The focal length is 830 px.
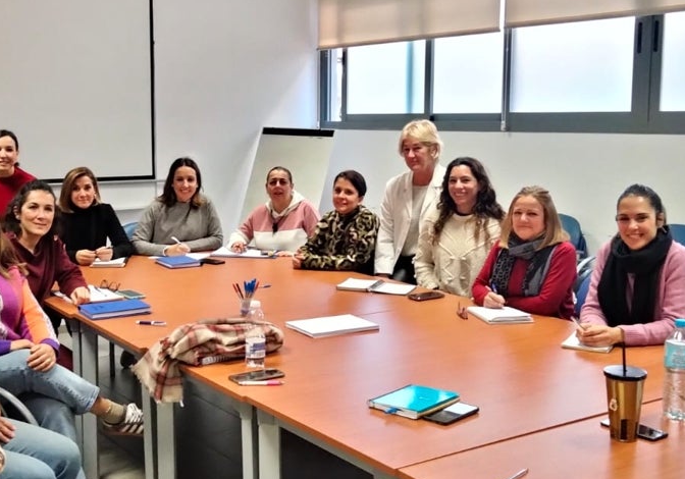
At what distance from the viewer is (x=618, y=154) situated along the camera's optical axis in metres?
5.47

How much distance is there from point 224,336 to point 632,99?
3.84 meters

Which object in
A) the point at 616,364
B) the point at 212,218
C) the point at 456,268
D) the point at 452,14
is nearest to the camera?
the point at 616,364

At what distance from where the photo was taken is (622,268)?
10.3 feet

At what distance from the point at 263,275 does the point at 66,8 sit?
306cm

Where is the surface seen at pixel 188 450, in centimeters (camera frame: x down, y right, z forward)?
(99, -73, 392)

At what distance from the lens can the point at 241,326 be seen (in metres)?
2.79

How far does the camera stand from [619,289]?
3.16m

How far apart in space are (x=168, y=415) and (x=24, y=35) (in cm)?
402

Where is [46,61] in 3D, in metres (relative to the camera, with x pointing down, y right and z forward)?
(-1.33, -2.21, 5.96)

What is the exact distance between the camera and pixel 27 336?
10.3ft

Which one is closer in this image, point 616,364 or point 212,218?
point 616,364

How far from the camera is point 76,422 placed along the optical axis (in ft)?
11.2

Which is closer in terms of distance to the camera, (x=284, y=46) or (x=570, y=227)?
(x=570, y=227)

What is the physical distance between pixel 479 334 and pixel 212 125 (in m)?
4.38

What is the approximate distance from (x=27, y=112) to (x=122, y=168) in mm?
892

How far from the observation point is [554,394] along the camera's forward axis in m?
2.45

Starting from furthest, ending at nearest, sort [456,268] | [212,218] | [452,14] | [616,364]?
[452,14]
[212,218]
[456,268]
[616,364]

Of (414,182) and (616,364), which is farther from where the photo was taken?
(414,182)

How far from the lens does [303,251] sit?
4.58m

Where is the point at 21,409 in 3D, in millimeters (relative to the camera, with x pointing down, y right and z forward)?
(552, -1044, 2670)

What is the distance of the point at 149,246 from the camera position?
4923 millimetres

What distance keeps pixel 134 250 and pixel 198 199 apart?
546 millimetres
